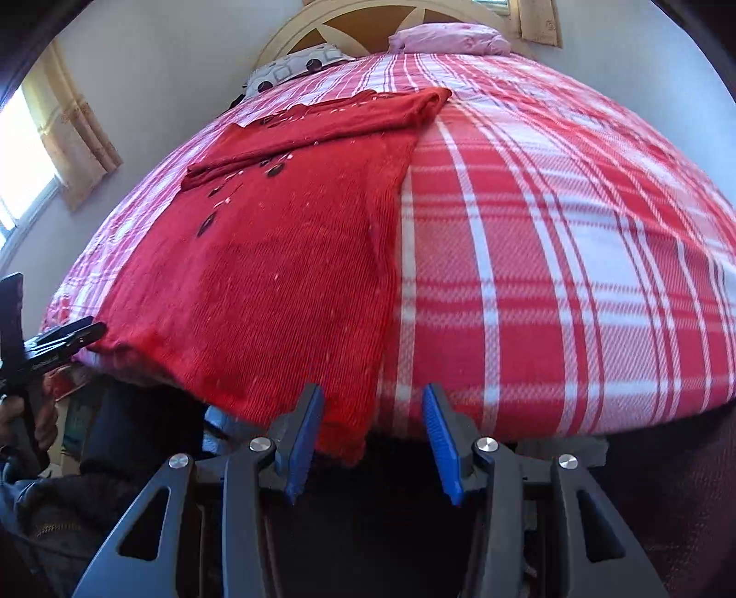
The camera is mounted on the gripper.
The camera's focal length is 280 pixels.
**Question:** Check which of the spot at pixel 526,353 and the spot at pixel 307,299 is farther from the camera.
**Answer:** spot at pixel 307,299

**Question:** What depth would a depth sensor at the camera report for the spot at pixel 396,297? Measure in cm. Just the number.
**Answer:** 14.4

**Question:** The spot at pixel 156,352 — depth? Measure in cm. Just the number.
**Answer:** 16.1

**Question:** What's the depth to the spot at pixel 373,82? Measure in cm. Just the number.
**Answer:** 52.2

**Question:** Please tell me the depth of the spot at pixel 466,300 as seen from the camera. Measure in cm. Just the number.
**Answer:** 13.6

